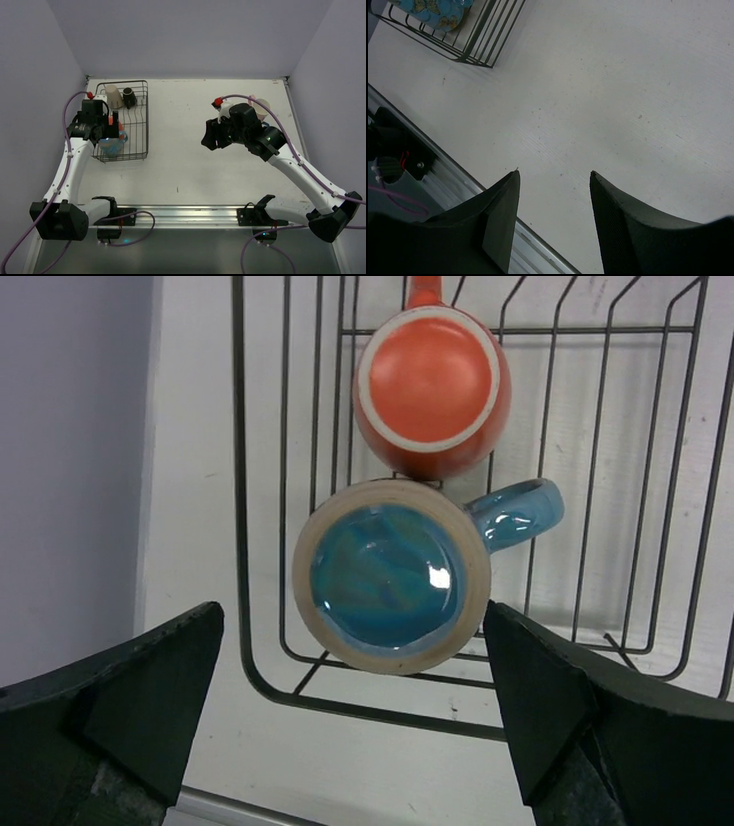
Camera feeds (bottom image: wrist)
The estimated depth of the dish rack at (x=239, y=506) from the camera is 218 mm.
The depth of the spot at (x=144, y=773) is 98 mm.
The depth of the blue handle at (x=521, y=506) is 190 mm.
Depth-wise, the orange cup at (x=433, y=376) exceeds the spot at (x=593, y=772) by 104 mm.
